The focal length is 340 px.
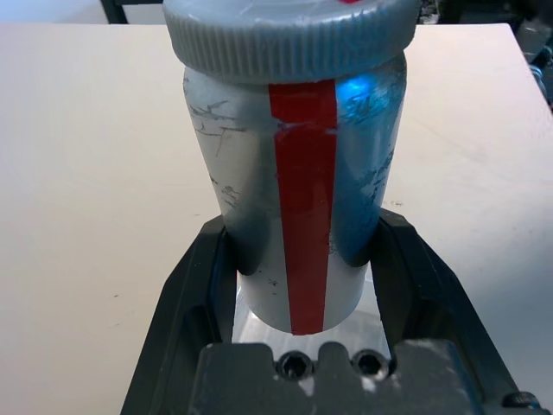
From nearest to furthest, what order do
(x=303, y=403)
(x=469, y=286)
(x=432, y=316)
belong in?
(x=303, y=403) → (x=432, y=316) → (x=469, y=286)

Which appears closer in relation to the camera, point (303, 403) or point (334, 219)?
point (303, 403)

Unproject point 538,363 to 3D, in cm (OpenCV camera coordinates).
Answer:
(13.9, 8.2, 18.0)

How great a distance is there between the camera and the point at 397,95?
0.080 meters

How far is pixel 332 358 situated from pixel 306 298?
2.06 inches

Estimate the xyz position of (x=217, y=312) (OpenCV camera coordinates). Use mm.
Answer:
(-16, 28, 92)

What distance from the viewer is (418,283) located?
0.288 feet

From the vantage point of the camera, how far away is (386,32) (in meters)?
0.066

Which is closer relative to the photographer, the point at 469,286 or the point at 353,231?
the point at 353,231

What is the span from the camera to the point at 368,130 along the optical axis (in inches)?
3.12

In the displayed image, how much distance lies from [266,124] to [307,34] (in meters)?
0.020

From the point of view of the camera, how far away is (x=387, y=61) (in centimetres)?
7.3

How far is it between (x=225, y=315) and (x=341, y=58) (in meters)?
0.075

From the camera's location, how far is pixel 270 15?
0.209 ft

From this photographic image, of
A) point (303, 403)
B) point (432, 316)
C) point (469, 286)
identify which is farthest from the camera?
point (469, 286)

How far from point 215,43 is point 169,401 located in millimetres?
73

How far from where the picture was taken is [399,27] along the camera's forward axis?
0.068 m

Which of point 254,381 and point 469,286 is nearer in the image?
point 254,381

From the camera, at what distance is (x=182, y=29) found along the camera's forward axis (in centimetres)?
7.1

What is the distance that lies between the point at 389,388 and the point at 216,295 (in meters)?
0.049

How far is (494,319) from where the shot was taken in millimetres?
199

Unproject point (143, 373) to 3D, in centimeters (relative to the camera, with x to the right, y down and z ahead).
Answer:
(-2.9, 3.6, 7.4)

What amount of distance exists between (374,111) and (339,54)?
1.7 centimetres
